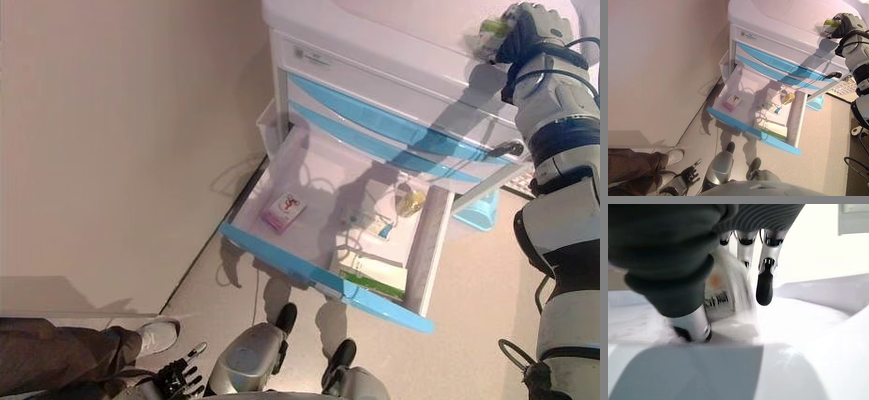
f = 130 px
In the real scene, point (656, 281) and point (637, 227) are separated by 0.7 inches, point to point.
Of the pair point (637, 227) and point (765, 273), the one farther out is point (765, 273).
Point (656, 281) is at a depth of 1.8 inches.
